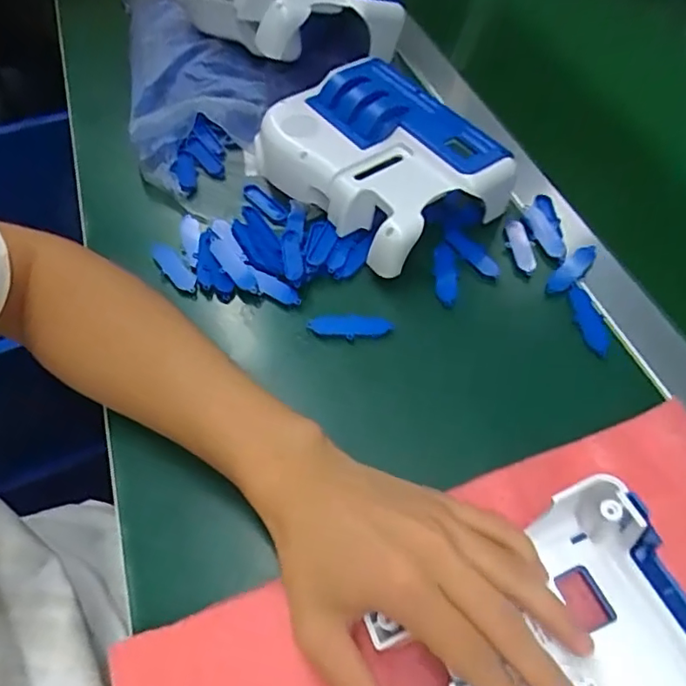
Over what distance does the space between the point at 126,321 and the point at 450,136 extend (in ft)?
0.891

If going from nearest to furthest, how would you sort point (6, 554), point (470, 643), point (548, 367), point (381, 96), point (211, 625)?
point (470, 643)
point (211, 625)
point (6, 554)
point (548, 367)
point (381, 96)

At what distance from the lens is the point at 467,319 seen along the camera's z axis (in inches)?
15.52

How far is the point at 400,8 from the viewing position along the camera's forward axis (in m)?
0.427

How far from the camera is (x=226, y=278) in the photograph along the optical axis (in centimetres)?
40.1

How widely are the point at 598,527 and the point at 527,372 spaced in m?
0.128

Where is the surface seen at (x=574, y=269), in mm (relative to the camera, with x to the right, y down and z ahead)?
(168, -54, 397)

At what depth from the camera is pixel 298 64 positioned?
0.492 meters

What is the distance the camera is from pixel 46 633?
320mm

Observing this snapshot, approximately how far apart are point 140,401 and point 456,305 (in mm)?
224

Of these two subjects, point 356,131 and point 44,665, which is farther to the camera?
point 356,131

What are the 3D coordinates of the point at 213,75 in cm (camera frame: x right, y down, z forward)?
(-11.7, -24.2, 49.4)

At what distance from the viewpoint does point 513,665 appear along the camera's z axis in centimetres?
22.9

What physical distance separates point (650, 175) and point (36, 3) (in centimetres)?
108.0

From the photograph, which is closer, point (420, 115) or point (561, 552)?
point (561, 552)

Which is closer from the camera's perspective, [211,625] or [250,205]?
[211,625]

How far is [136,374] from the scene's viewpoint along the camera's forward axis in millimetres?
313

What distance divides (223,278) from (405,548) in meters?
0.243

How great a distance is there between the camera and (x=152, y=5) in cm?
50.0

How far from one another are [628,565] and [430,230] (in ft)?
0.784

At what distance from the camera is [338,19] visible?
0.443 meters

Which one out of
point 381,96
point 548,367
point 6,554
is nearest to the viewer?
point 6,554

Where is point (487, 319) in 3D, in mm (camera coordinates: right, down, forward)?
(105, -17, 396)
